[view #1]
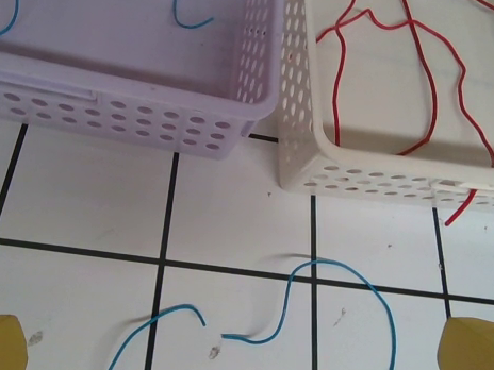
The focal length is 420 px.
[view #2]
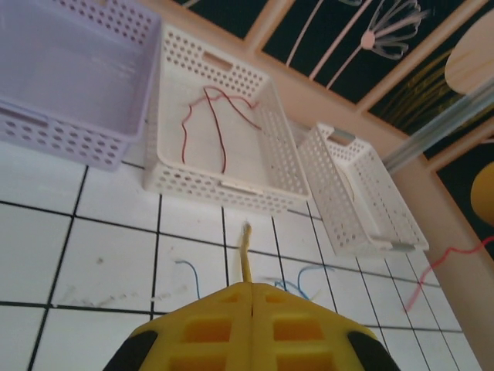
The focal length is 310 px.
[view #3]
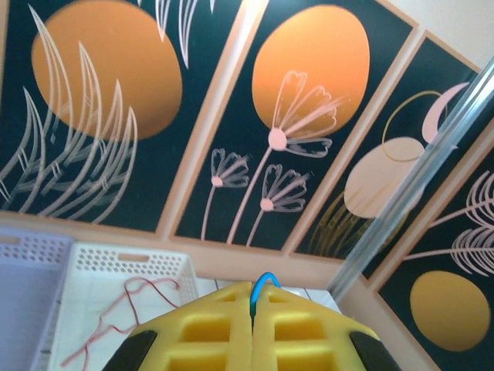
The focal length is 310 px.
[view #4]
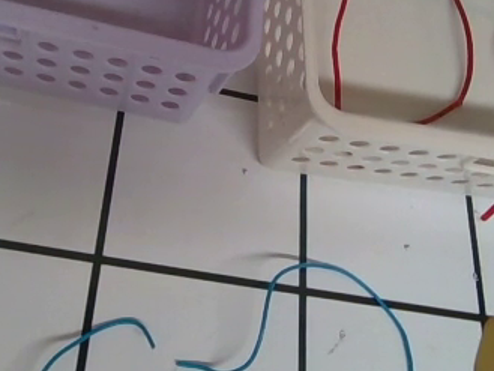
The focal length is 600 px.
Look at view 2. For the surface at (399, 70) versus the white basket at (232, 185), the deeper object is the surface at (399, 70).
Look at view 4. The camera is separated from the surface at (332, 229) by 31.4cm.
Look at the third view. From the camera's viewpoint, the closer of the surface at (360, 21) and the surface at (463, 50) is the surface at (360, 21).
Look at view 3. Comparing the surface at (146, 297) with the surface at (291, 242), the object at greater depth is the surface at (291, 242).
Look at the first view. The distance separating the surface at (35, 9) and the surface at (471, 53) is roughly 38.0cm.
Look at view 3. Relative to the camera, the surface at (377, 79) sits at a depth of 65.4cm.
